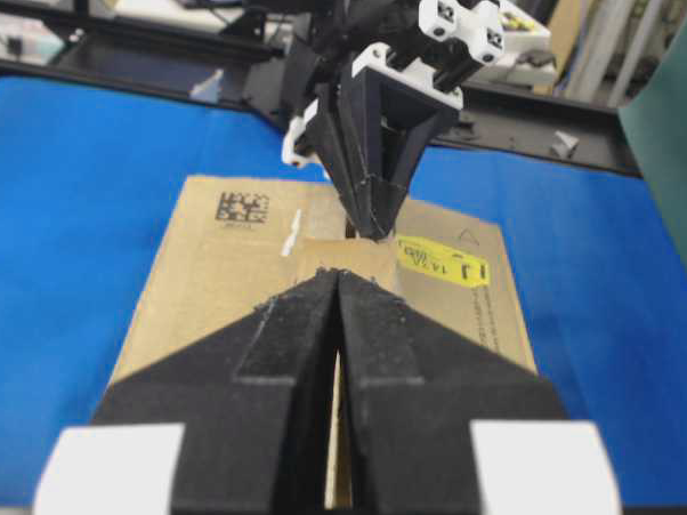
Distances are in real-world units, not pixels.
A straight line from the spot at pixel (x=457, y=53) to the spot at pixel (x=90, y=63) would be 60.8 cm long.
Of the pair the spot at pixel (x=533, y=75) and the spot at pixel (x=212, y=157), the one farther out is the spot at pixel (x=533, y=75).
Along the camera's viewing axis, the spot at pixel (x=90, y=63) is 83.5 cm out.
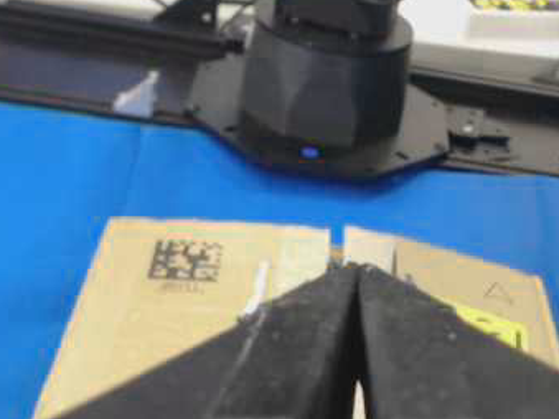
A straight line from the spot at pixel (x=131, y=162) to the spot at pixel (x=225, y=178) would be 6.7 cm long.
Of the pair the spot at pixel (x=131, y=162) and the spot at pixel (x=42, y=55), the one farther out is the spot at pixel (x=42, y=55).
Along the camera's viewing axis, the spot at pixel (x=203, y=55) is 96.1 cm out.
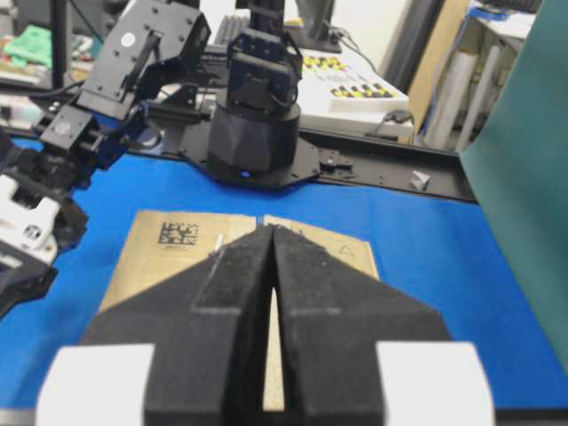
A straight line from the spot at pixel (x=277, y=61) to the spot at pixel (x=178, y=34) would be 23.4 cm long.
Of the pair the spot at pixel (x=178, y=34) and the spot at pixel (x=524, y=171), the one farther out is the spot at pixel (x=524, y=171).
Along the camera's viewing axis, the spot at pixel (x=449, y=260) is 72.2 cm out.
